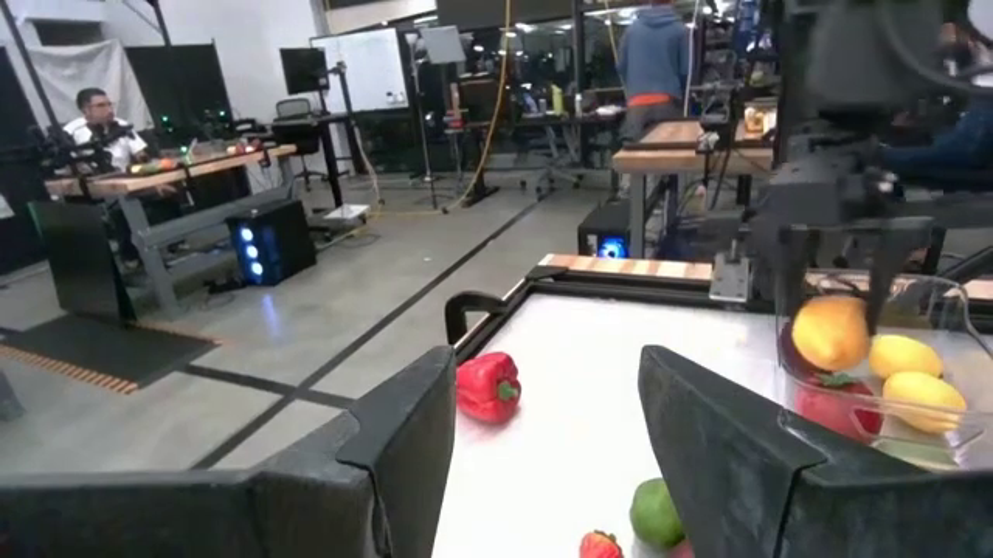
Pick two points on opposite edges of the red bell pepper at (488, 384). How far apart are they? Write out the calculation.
Real span ~ 7.1 cm
Endpoints: (488, 354), (488, 422)
Span in pixels = 422 - 354 = 68 px
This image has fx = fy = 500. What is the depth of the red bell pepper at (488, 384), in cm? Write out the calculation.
Distance from the camera = focal length * real span / span in pixels = 500 * 7.1 / 68 = 52.2 cm
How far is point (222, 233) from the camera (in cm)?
344.1
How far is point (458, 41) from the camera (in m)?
3.90
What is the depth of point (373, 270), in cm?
333.4
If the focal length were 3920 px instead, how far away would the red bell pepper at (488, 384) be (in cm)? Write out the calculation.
Distance from the camera = focal length * real span / span in pixels = 3920 * 7.1 / 68 = 409.3 cm
